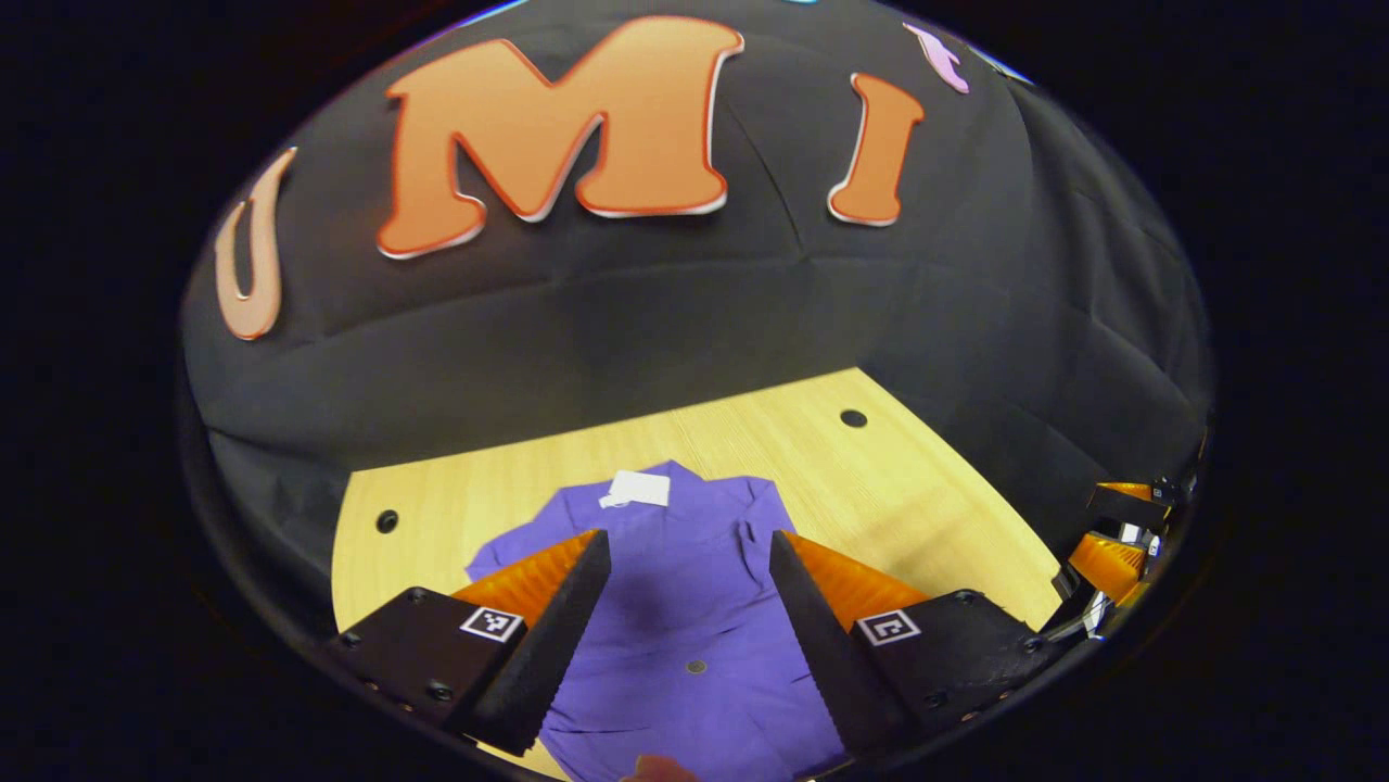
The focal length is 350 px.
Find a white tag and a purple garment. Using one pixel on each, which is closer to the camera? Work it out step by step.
White tag: pixel (638, 489), depth ≈ 49.9 cm
Purple garment: pixel (695, 608), depth ≈ 34.0 cm
Depths: 34.0 < 49.9
Closer to the camera: purple garment
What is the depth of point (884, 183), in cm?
34.2
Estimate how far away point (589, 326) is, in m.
0.429
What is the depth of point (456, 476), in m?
0.504
